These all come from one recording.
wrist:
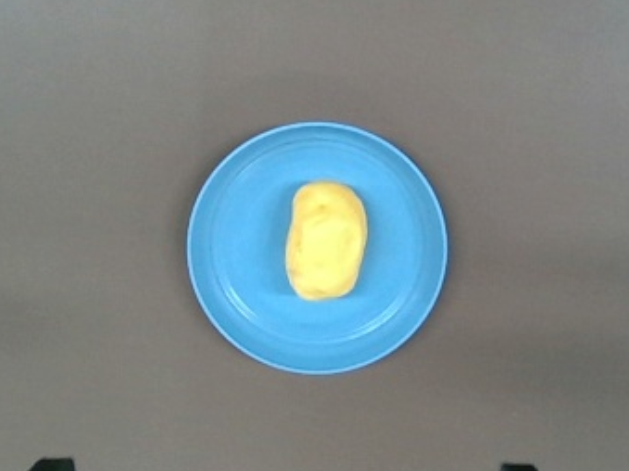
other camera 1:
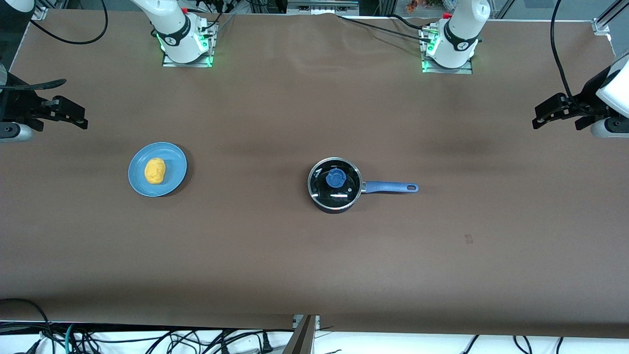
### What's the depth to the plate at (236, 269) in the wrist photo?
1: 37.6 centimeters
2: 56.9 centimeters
2

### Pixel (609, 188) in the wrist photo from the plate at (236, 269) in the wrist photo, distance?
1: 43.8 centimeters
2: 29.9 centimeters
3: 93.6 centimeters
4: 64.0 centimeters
2

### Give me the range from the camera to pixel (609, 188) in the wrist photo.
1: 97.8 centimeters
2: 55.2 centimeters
2

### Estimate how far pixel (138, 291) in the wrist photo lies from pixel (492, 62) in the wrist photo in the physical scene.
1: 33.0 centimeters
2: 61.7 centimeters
1

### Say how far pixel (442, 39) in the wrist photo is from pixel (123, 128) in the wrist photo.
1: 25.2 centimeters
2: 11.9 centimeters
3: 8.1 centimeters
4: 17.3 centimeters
1

